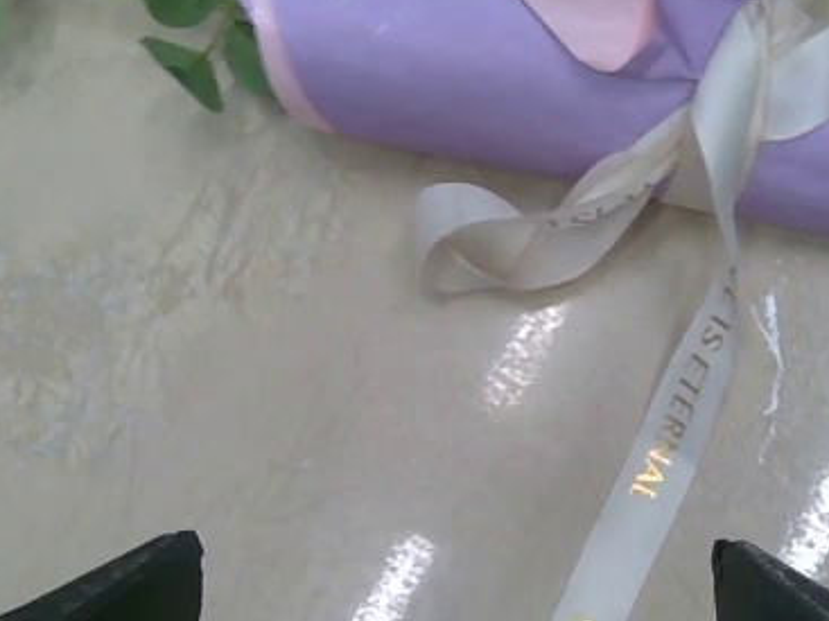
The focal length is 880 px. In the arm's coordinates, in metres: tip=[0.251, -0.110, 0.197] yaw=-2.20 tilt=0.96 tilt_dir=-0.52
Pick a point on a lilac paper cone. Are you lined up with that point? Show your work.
Lilac paper cone: at (405, 44)
Where the gripper would land if lowered straight down: (547, 528)
Gap right in the image ~ -0.040 m
Gap up in the image ~ 0.157 m
Image right, in the arm's axes = (cos(yaw), sin(yaw)) = (cos(-2.20), sin(-2.20)) = (-0.589, -0.808)
Image up, in the arm's axes = (-sin(yaw), cos(yaw)) = (0.808, -0.589)
Move = gap right * image right + gap up * image up = -0.040 * (-0.589, -0.808) + 0.157 * (0.808, -0.589) = (0.150, -0.060) m
New position = tip + move = (0.251, -0.110) + (0.150, -0.060) = (0.401, -0.170) m
Distance to move = sqrt(0.150**2 + (-0.060)**2) = 0.162 m
Lined up (within 0.02 m)? 0.162 >= 0.02, so no
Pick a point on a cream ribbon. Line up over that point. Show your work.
Cream ribbon: at (782, 75)
Where the gripper would land if lowered straight down: (547, 528)
Gap right in the image ~ 0.079 m
Gap up in the image ~ 0.143 m
Image right, in the arm's axes = (cos(yaw), sin(yaw)) = (cos(-2.20), sin(-2.20)) = (-0.589, -0.808)
Image up, in the arm's axes = (-sin(yaw), cos(yaw)) = (0.808, -0.589)
Move = gap right * image right + gap up * image up = 0.079 * (-0.589, -0.808) + 0.143 * (0.808, -0.589) = (0.069, -0.148) m
New position = tip + move = (0.251, -0.110) + (0.069, -0.148) = (0.320, -0.258) m
Distance to move = sqrt(0.069**2 + (-0.148)**2) = 0.163 m
Already lined up (within 0.02 m)? 0.163 >= 0.02, so no
